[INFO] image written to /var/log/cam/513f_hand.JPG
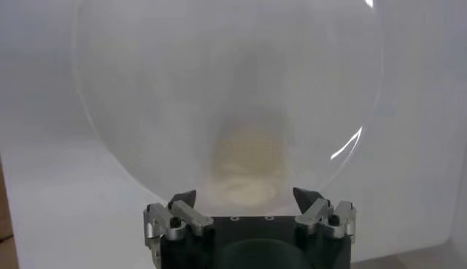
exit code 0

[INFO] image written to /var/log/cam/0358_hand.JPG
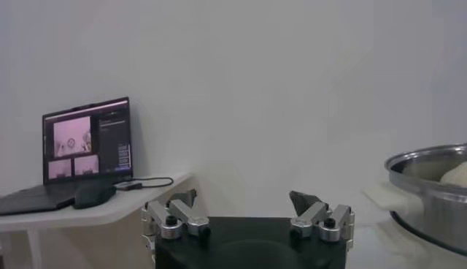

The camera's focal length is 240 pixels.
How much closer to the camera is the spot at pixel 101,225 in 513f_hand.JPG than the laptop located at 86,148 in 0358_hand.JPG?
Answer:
527 millimeters.
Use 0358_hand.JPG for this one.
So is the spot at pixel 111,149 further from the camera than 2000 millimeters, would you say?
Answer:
Nope.
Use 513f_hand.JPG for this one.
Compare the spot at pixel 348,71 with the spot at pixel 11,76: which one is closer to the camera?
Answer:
The spot at pixel 11,76.
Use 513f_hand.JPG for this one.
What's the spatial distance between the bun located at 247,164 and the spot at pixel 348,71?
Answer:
~160 millimeters.
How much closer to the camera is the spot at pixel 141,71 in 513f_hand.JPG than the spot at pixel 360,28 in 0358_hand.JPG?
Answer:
383 millimeters.
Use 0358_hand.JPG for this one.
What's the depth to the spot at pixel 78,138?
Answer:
~789 millimeters.
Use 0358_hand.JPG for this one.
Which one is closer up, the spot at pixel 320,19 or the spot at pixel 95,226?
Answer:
The spot at pixel 320,19.
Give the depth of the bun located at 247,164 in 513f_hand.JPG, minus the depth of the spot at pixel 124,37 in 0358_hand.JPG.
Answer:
-509 millimeters.
